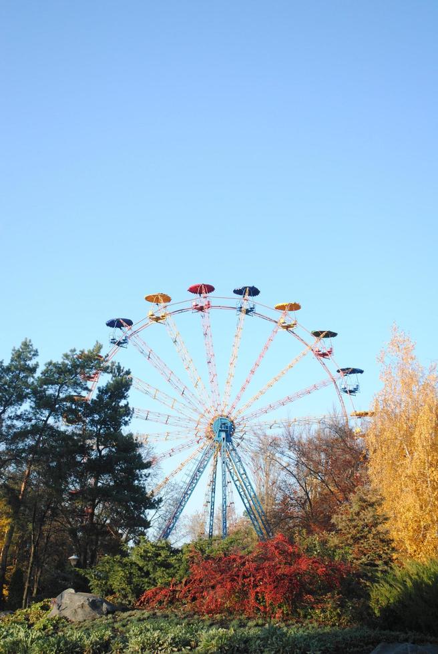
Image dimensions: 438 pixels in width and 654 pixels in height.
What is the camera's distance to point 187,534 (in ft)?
165

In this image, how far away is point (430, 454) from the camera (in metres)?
14.5

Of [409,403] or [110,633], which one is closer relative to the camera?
[110,633]

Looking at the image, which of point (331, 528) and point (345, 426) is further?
point (345, 426)

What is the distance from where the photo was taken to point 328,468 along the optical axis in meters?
30.5

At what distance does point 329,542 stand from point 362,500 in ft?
5.18

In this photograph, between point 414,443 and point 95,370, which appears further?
point 95,370

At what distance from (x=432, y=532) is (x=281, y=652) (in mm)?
6743

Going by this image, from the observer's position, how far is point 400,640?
9250 millimetres

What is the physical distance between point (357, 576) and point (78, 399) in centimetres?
1407

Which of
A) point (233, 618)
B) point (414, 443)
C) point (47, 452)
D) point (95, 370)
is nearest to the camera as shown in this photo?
point (233, 618)

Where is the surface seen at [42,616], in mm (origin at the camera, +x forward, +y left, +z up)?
(13922, 4281, -7017)

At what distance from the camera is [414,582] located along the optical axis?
1008cm

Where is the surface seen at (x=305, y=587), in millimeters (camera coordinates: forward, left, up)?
(11883, -1789, -5395)

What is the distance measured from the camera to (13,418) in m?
22.2

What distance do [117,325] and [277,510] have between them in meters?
13.1

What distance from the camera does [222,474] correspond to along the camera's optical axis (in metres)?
27.2

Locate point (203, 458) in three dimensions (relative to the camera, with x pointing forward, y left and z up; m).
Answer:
(27.66, 0.72, -6.35)

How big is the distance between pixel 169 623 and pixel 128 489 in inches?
475

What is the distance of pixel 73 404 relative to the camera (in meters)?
23.3

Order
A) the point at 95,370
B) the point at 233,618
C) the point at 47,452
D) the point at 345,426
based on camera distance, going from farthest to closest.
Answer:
the point at 345,426 > the point at 95,370 > the point at 47,452 > the point at 233,618

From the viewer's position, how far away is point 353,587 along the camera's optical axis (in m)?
12.3

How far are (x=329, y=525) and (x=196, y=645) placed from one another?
18716 mm
